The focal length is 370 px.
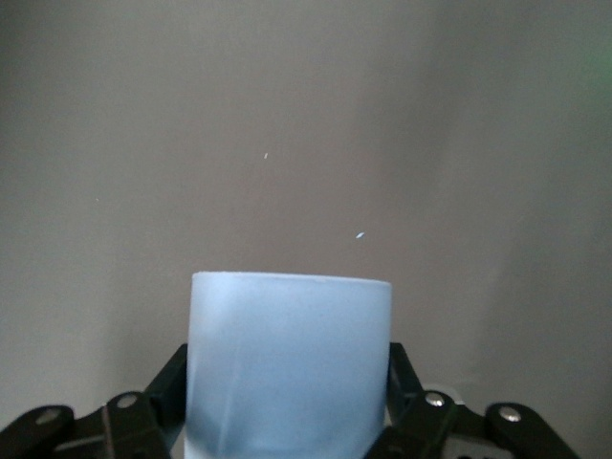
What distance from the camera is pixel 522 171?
0.484 meters

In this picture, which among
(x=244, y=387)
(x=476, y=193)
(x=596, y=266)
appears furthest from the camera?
(x=596, y=266)

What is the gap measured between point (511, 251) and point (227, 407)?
0.495 m

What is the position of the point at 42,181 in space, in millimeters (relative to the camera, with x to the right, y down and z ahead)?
(-315, -59, 433)

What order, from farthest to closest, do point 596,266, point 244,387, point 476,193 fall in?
point 596,266 > point 476,193 > point 244,387

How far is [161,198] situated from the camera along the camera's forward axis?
0.449m

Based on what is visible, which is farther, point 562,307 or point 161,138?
point 562,307

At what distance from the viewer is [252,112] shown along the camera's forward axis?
0.443 metres

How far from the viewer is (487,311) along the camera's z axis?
20.11 inches

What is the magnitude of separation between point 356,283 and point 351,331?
0.014 m

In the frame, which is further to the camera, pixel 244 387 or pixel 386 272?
pixel 386 272

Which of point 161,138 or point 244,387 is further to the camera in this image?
point 161,138

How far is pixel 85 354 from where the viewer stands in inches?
18.51

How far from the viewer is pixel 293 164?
457mm

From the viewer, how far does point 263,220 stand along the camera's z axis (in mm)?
465

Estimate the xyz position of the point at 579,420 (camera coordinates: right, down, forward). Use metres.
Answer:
(0.408, 0.285, 0.552)

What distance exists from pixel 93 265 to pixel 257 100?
285mm

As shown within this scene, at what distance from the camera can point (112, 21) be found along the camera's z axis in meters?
0.413

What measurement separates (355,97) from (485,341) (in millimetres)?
379

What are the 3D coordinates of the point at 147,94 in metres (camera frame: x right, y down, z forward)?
(-0.188, -0.159, 0.428)

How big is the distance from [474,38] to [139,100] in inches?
16.23

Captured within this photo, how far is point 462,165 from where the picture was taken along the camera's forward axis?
476 millimetres

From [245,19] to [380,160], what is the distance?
229mm
